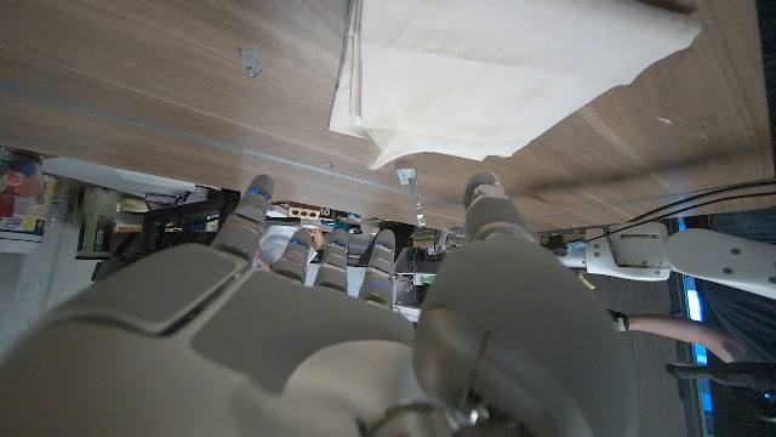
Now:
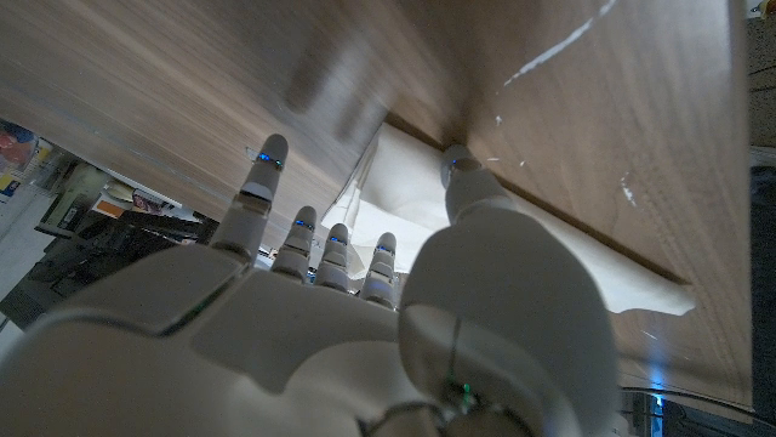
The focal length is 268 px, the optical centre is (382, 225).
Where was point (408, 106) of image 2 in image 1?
out of view
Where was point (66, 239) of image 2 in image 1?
[105, 260]
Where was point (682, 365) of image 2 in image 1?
[701, 153]
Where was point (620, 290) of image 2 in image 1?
[626, 44]
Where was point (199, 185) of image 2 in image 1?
[205, 140]
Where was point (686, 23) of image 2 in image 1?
out of view
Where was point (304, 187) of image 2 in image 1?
[304, 81]
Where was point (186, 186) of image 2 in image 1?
[193, 150]
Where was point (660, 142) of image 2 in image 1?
out of view
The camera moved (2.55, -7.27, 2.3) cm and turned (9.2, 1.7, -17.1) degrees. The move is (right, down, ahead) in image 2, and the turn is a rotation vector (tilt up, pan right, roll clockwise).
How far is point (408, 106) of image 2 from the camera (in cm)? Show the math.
Match in image 1: out of view, so can't triangulate
Estimated depth ≈ 13.2 cm
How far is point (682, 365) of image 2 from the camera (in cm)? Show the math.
Match in image 1: (701, 153)
Lens distortion: small, but non-square pixels can throw off triangulation
Estimated depth ≈ 35.4 cm
